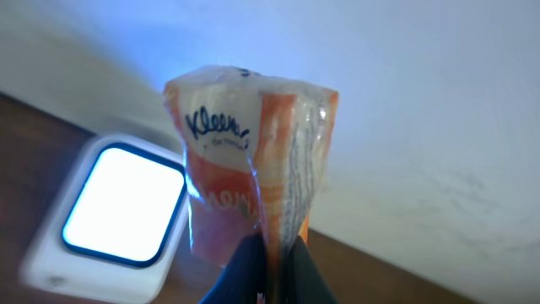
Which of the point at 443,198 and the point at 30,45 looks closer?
the point at 30,45

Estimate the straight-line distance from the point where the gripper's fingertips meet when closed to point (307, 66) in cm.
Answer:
12.4

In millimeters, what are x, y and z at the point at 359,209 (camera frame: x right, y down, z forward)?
(107, 68, 315)

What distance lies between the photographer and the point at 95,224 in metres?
0.200

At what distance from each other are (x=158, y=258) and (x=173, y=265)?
0.072 metres

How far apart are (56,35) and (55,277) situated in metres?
0.174

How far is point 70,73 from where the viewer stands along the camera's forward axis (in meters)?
0.228

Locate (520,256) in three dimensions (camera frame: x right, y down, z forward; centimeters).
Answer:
(30.1, 12.5, 32.4)

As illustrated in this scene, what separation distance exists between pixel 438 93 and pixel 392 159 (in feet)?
0.243

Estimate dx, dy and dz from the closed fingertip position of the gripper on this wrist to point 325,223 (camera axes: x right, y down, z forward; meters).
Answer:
(0.077, 0.061, 0.269)

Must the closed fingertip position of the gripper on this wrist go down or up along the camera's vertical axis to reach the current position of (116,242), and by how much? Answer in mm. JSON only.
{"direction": "down", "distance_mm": 34}

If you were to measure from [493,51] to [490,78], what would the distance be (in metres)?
0.019

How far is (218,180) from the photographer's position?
3.60 inches

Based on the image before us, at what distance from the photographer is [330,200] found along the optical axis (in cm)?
31.2

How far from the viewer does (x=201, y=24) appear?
16.8cm

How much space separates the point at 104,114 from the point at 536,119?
343mm

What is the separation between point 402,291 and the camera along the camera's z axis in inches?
16.81

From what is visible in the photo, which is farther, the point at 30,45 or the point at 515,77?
the point at 30,45

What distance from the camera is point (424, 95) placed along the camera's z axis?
6.91 inches

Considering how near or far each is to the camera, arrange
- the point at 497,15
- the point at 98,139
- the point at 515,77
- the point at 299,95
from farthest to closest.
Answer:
the point at 98,139 > the point at 515,77 > the point at 497,15 > the point at 299,95

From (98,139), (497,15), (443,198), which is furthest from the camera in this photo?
(443,198)

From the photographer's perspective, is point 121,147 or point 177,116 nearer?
point 177,116

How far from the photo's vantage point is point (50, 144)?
0.269m

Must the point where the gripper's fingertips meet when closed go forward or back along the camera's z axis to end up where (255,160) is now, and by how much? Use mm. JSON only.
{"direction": "back", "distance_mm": 17}

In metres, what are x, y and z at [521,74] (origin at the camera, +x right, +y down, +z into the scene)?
(0.141, -0.043, 0.151)

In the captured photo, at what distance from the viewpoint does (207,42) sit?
0.586 ft

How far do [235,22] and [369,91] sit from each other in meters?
0.097
